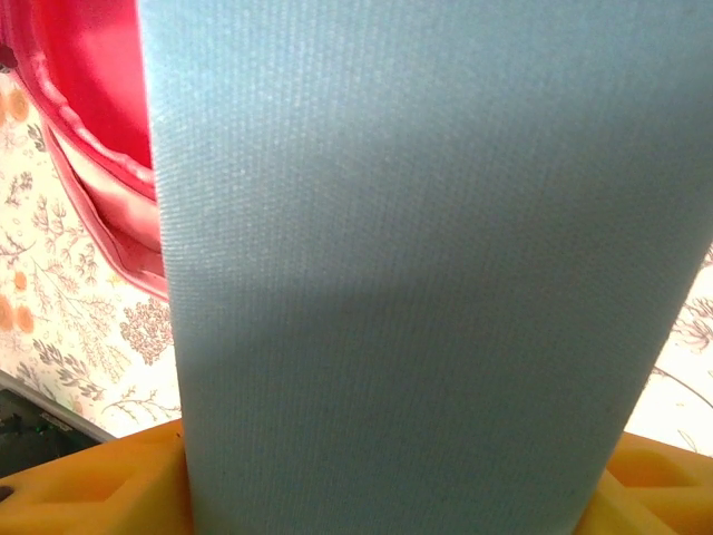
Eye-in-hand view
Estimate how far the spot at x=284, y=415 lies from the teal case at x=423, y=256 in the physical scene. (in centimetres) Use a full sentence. Between the teal case at x=423, y=256 and the spot at x=284, y=415, the distance is 2.8 cm.
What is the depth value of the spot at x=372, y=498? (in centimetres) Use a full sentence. From the viewpoint of this photo, the spot at x=372, y=498 is 6.1 cm away.
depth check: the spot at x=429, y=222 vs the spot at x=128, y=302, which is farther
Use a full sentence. Comparing the spot at x=128, y=302 and the spot at x=429, y=222, the more distant object is the spot at x=128, y=302.
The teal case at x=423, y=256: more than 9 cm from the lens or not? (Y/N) N
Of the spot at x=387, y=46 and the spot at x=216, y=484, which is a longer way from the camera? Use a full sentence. When the spot at x=387, y=46 and the spot at x=216, y=484 are compared by camera distance, the farther is the spot at x=216, y=484.
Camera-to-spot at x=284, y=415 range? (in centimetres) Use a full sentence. The spot at x=284, y=415 sits 5.8 cm from the camera.
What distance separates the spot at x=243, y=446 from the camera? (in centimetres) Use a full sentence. In this image, the depth of the spot at x=243, y=446 is roughly 6.0 cm.
